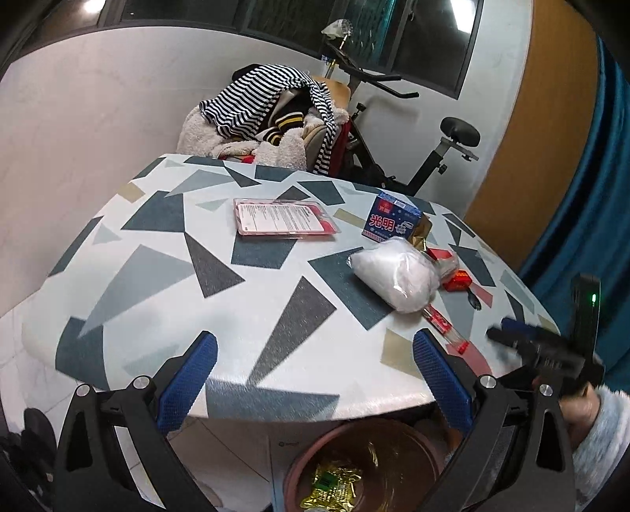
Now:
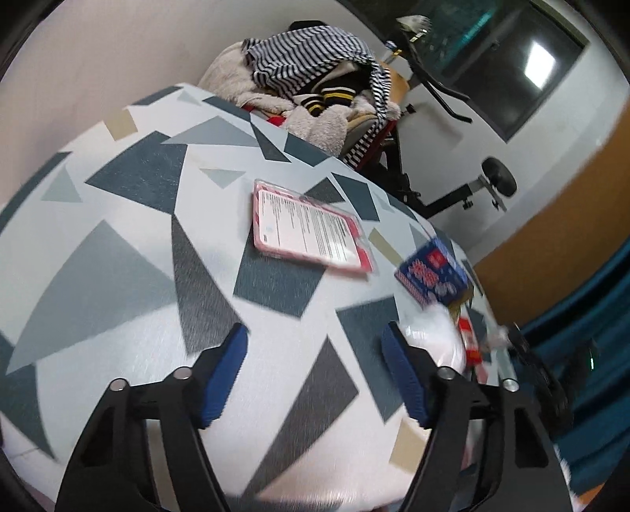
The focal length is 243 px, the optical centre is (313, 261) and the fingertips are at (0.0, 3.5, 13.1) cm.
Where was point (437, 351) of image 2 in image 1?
[391, 264]
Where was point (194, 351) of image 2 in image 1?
[209, 295]
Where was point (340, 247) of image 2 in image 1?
[304, 223]
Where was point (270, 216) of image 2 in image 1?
[248, 217]
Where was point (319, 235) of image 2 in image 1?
[286, 219]
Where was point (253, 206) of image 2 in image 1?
[235, 214]
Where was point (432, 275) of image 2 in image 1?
[388, 221]
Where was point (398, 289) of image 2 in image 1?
[366, 241]
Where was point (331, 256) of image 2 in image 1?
[297, 229]
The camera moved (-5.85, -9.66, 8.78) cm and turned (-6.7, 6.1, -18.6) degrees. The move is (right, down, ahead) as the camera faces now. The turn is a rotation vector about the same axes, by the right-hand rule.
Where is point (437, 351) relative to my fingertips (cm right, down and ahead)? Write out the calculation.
Same point in image 1: (391, 264)
Lens distortion: too large to triangulate
Estimated depth ≈ 20.3 cm
Right of the camera ≈ 12.2 cm
Down from the camera ≈ 8.8 cm
Offset = (right, down, depth) - fingertips = (12.2, 8.8, 20.3) - (0.0, 3.5, 13.1) = (12.2, 5.3, 7.2) cm
Between the fingers? no
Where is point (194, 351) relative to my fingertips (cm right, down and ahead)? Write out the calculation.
Same point in image 1: (209, 295)
Lens distortion: too large to triangulate
Estimated depth ≈ 14.7 cm
Right of the camera ≈ -8.4 cm
Down from the camera ≈ 6.3 cm
Offset = (right, down, depth) - fingertips = (-8.4, 6.3, 14.7) - (0.0, 3.5, 13.1) = (-8.4, 2.8, 1.6) cm
Between the fingers? no
